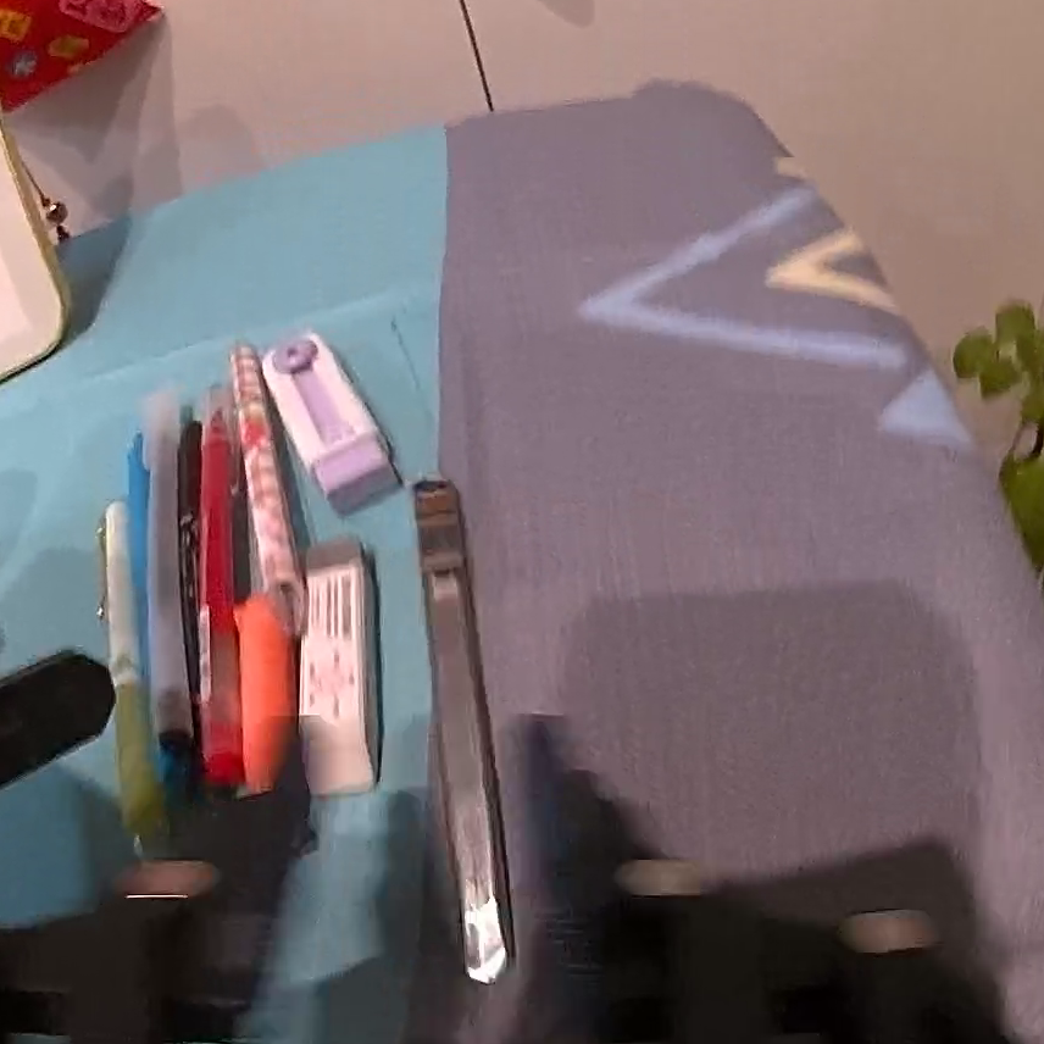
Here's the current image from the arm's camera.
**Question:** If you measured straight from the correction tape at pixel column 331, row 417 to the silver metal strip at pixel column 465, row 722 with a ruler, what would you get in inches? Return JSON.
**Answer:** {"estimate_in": 4.0}

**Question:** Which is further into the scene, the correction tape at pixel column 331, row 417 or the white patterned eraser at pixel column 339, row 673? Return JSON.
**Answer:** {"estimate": "correction tape"}

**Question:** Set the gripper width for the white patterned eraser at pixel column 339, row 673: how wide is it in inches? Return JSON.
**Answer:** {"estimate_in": 0.7}

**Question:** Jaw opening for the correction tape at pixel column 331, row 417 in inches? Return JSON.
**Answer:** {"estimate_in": 1.0}

